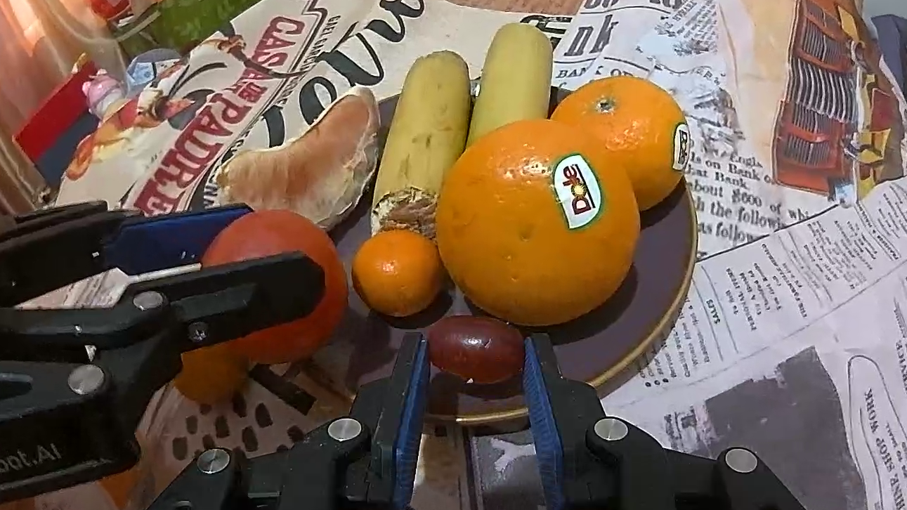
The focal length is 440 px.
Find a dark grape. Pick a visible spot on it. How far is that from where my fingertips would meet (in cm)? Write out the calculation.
Where the fingertips would meet: pixel (475, 362), depth ≈ 12.9 cm
Dark grape: pixel (475, 348), depth ≈ 11.8 cm
Ahead = object depth - fingertip depth = 11.8 - 12.9 = -1.1 cm
Right of the fingertips ≈ 0.0 cm
Down from the fingertips ≈ -0.7 cm
Distance = √(ahead² + right² + down²) = √((-1.1)² + 0.0² + (-0.7)²) = 1.3 cm
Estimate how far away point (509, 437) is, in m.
0.134
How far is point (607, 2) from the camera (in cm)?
30.9
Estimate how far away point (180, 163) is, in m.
0.266
